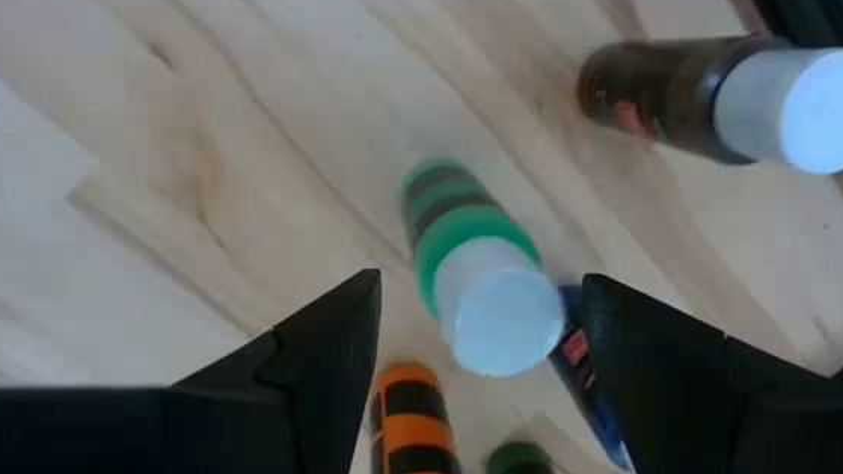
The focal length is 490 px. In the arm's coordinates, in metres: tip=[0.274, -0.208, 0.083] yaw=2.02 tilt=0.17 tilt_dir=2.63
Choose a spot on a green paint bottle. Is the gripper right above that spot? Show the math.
Green paint bottle: pixel (468, 269)
Where the gripper would land: (487, 292)
Error right in the picture ≈ -0.003 m
Error up in the picture ≈ 0.003 m
Picture right, in the arm's axes = (cos(yaw), sin(yaw)) = (cos(2.02), sin(2.02)) = (-0.434, 0.901)
Picture up, in the arm's axes = (-sin(yaw), cos(yaw)) = (-0.901, -0.434)
Move = error right × picture right + error up × picture up = -0.003 × (-0.434, 0.901) + 0.003 × (-0.901, -0.434) = (-0.001, -0.004) m
Target = tip + move = (0.274, -0.208) + (-0.001, -0.004) = (0.273, -0.212) m
Length of the move = √((-0.001)² + (-0.004)²) = 0.004 m
Lined up (within 0.02 m)? 0.004 < 0.02, so yes
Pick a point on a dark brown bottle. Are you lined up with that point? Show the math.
Dark brown bottle: pixel (739, 97)
Where the gripper would land: (487, 292)
Error right in the picture ≈ 0.066 m
Error up in the picture ≈ 0.042 m
Picture right, in the arm's axes = (cos(yaw), sin(yaw)) = (cos(2.02), sin(2.02)) = (-0.434, 0.901)
Picture up, in the arm's axes = (-sin(yaw), cos(yaw)) = (-0.901, -0.434)
Move = error right × picture right + error up × picture up = 0.066 × (-0.434, 0.901) + 0.042 × (-0.901, -0.434) = (-0.066, 0.041) m
Target = tip + move = (0.274, -0.208) + (-0.066, 0.041) = (0.208, -0.167) m
Length of the move = √((-0.066)² + 0.041²) = 0.078 m
Lined up (within 0.02 m)? 0.078 ≥ 0.02, so no
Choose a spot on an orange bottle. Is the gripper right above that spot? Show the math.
Orange bottle: pixel (418, 420)
Where the gripper would land: (487, 292)
Error right in the picture ≈ -0.010 m
Error up in the picture ≈ -0.082 m
Picture right, in the arm's axes = (cos(yaw), sin(yaw)) = (cos(2.02), sin(2.02)) = (-0.434, 0.901)
Picture up, in the arm's axes = (-sin(yaw), cos(yaw)) = (-0.901, -0.434)
Move = error right × picture right + error up × picture up = -0.010 × (-0.434, 0.901) + (-0.082) × (-0.901, -0.434) = (0.078, 0.027) m
Target = tip + move = (0.274, -0.208) + (0.078, 0.027) = (0.352, -0.181) m
Length of the move = √(0.078² + 0.027²) = 0.083 m
Lined up (within 0.02 m)? 0.083 ≥ 0.02, so no
